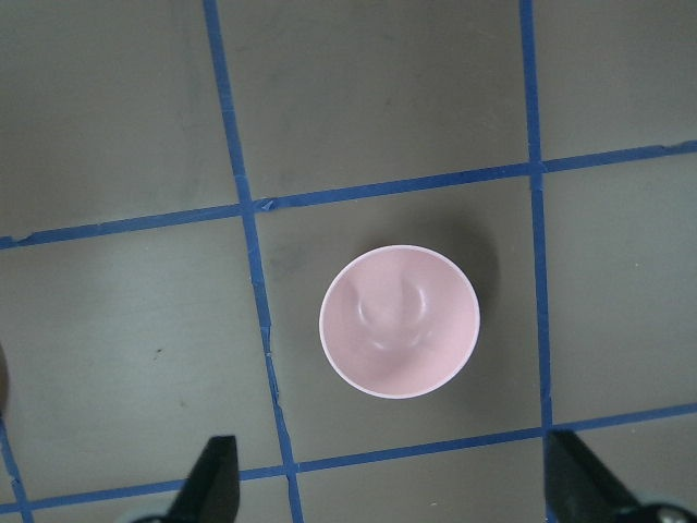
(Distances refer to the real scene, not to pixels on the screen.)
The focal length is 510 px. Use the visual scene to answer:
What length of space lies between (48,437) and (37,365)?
68 millimetres

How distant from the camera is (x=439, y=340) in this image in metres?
0.411

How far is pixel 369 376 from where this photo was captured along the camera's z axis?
399 mm

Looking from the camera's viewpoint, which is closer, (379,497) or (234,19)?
(234,19)

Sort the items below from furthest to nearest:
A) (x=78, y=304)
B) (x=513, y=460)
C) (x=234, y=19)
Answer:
(x=513, y=460), (x=78, y=304), (x=234, y=19)

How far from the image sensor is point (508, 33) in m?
0.385

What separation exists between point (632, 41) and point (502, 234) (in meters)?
0.177

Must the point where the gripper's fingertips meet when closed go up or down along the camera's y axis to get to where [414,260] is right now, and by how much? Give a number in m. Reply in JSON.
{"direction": "up", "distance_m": 0.060}

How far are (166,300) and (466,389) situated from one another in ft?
0.888

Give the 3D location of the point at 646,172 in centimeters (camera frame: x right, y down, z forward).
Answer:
(24.3, -7.4, 41.3)

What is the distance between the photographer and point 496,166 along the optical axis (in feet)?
1.334

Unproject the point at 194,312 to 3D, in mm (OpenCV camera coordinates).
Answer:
(-130, 41, 423)

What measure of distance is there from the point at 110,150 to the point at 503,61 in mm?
312

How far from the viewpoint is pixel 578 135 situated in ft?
1.325

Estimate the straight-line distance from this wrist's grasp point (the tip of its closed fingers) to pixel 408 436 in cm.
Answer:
31.6

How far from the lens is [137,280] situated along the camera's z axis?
0.415 metres

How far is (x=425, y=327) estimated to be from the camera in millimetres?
423

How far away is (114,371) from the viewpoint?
43.1 centimetres

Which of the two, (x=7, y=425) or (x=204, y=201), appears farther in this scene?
(x=7, y=425)

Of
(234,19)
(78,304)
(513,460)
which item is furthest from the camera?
(513,460)

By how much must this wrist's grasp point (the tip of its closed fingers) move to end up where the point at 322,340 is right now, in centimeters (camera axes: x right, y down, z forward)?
(-3.2, -0.1, 21.4)

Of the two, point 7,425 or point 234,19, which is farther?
point 7,425

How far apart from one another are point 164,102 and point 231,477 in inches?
12.82

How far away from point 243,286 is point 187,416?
13.0 cm

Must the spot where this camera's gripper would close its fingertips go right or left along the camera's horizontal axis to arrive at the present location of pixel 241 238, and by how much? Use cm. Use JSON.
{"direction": "left", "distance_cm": 10.1}

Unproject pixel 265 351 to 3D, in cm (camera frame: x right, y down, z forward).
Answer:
(-7.3, 7.5, 43.4)

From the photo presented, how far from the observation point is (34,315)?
1.369ft
